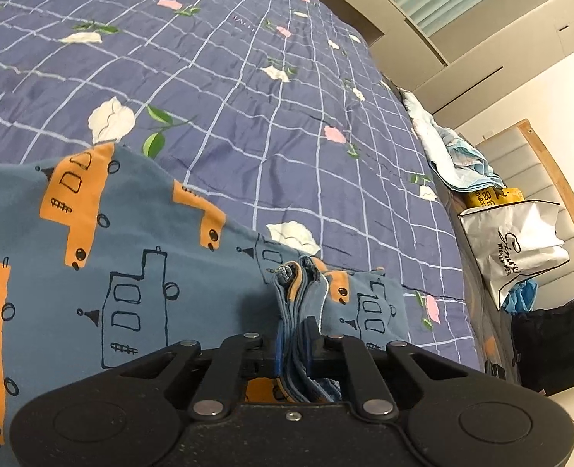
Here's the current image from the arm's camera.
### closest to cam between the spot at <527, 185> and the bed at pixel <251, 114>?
The bed at pixel <251, 114>

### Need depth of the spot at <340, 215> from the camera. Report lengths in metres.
About 0.289 m

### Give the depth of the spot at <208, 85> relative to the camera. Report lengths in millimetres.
About 282 mm

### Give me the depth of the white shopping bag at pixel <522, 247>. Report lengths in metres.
About 0.613 m

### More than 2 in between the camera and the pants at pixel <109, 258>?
Yep

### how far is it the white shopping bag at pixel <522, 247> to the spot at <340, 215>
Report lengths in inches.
About 27.0 in

